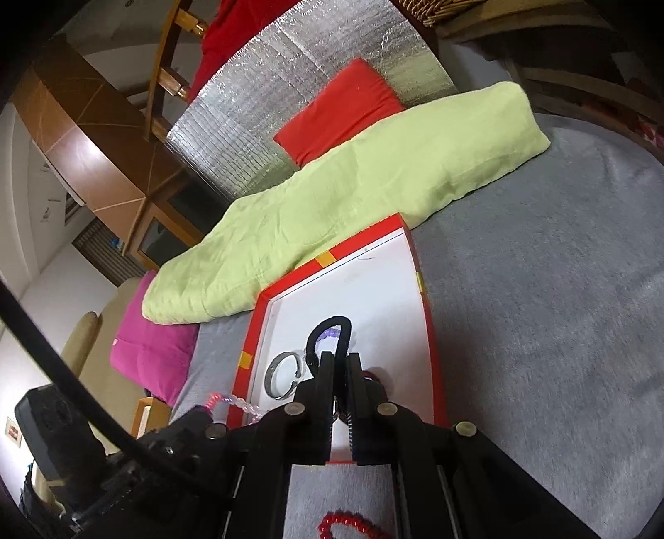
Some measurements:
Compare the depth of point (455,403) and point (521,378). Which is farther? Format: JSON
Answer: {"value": "point (455,403)"}
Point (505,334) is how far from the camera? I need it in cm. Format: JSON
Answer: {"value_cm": 16.3}
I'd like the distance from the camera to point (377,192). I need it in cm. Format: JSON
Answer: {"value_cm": 31.7}
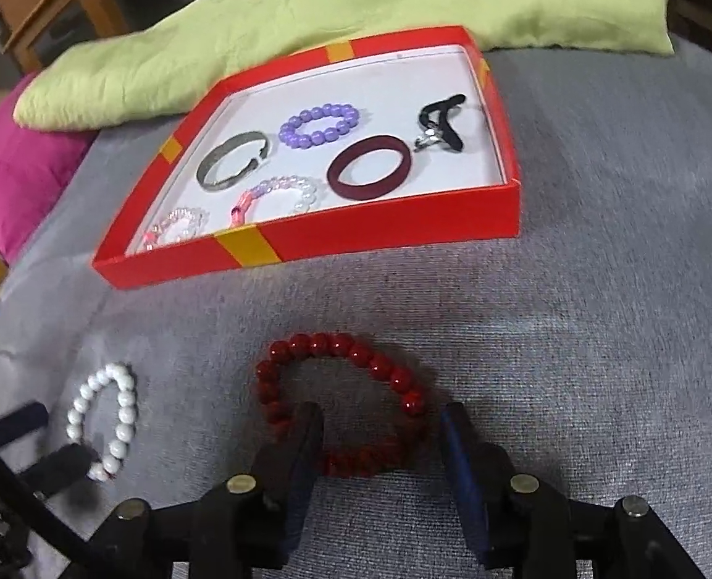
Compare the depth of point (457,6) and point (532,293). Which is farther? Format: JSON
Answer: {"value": "point (457,6)"}
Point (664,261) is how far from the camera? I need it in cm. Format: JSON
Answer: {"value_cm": 13.0}
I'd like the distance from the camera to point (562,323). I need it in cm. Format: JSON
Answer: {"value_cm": 12.9}
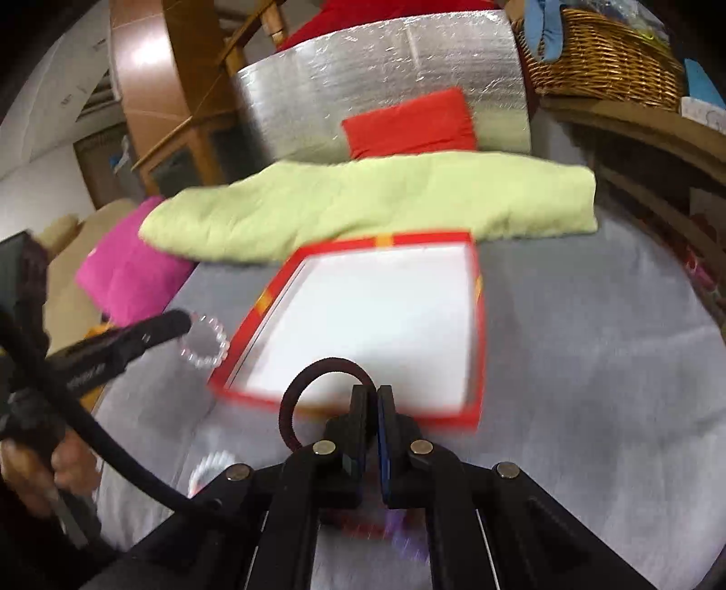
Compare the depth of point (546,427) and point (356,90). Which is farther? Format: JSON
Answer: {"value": "point (356,90)"}
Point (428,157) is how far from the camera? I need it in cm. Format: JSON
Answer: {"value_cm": 43.7}
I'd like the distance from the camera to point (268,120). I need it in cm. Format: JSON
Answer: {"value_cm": 78.9}
